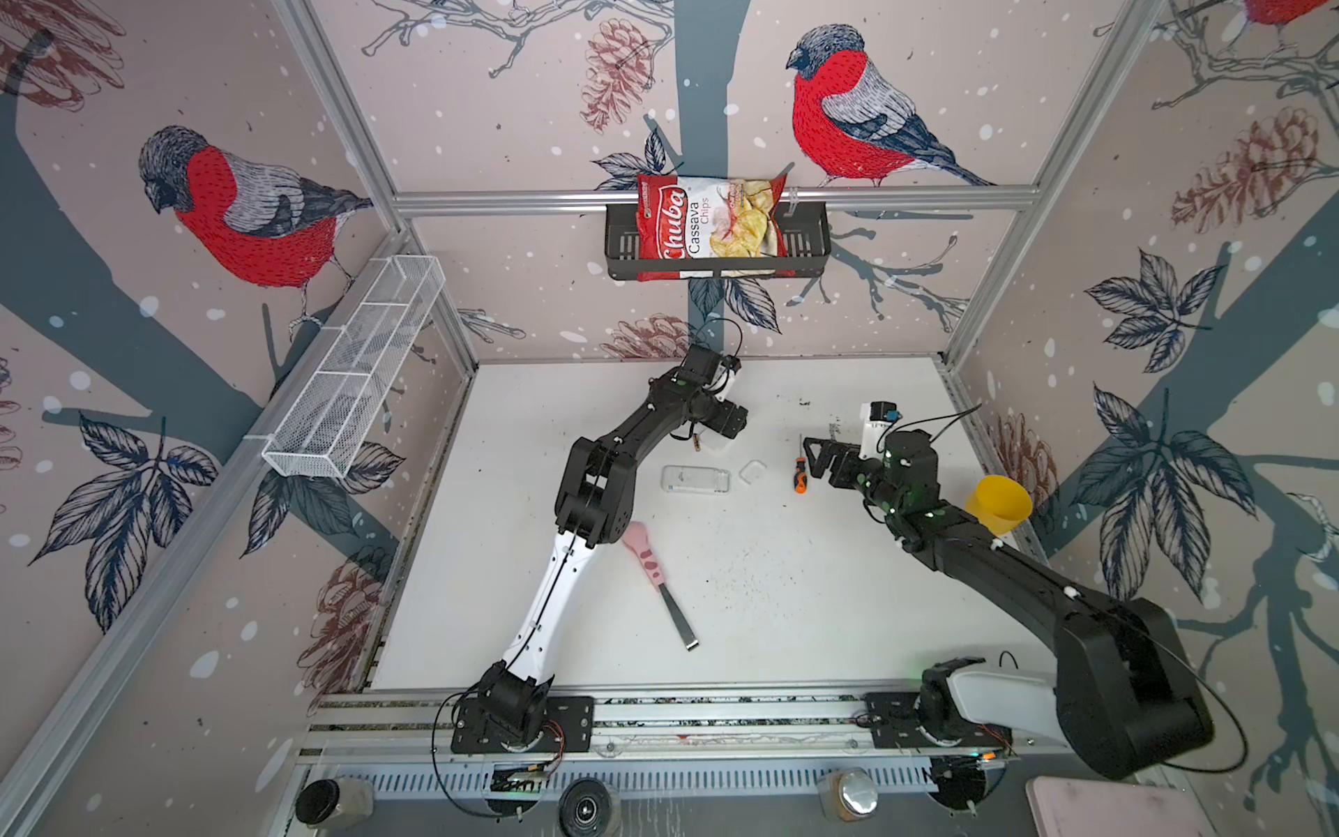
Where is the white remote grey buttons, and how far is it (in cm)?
(676, 479), 100.6 cm
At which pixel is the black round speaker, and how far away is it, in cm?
(586, 808), 59.2 cm
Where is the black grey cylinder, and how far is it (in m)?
(323, 803), 0.610 m
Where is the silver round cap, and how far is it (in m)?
(846, 794), 0.603 m
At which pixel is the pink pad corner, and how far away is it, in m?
(1058, 807), 0.660 m
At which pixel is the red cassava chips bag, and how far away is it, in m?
(687, 226), 0.887 m
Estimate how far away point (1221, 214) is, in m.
0.63
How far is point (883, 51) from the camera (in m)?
0.80
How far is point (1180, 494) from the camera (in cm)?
69.1
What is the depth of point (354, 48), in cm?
77.9
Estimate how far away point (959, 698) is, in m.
0.63
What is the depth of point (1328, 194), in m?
0.52
